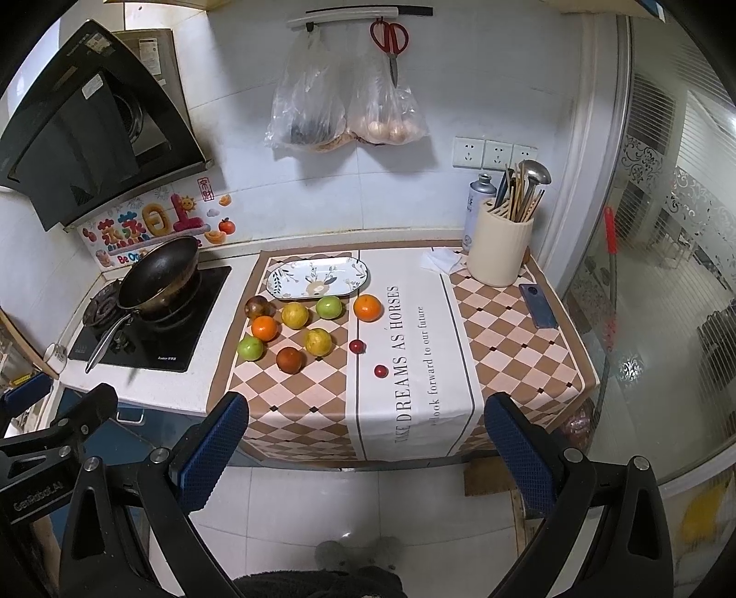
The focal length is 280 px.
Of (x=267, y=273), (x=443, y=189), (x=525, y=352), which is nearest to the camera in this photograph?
(x=525, y=352)

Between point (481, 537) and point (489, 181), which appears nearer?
point (489, 181)

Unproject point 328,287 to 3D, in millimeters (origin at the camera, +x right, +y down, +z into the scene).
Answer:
(-97, -68, 743)

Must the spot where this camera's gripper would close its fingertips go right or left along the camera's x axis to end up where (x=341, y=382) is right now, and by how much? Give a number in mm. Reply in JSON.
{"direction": "left", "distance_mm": 51}

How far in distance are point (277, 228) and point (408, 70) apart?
60.8 cm

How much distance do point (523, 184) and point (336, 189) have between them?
0.505 metres

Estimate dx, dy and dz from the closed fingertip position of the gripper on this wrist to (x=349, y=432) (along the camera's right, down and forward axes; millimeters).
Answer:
(-33, 204, 412)

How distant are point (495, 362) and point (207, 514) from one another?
4.515 ft

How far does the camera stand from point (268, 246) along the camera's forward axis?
2.886 feet

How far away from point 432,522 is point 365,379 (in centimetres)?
86.9

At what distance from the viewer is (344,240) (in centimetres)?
87.4

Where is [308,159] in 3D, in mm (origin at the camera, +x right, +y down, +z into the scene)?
(-154, -416, 682)

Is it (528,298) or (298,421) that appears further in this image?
(528,298)

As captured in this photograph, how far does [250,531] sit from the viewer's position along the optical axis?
0.898 meters

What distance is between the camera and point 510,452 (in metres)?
0.081

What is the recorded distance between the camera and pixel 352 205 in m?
0.796

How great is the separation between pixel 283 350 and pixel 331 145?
1.648ft

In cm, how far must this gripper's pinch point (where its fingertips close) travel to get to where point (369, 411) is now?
41.3

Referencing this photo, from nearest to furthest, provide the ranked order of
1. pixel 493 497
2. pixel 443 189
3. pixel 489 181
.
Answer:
pixel 489 181
pixel 443 189
pixel 493 497

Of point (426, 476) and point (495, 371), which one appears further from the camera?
point (426, 476)

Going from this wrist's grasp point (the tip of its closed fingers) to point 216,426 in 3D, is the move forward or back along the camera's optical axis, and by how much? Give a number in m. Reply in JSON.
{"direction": "back", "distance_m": 0.047}

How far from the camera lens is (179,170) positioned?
570 mm

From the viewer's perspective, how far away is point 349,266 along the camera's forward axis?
78.8cm

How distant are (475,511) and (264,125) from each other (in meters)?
1.571

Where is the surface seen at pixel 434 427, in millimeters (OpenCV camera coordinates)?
(141, 233, 539)

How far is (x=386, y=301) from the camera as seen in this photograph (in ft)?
2.309

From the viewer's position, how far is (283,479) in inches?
42.58
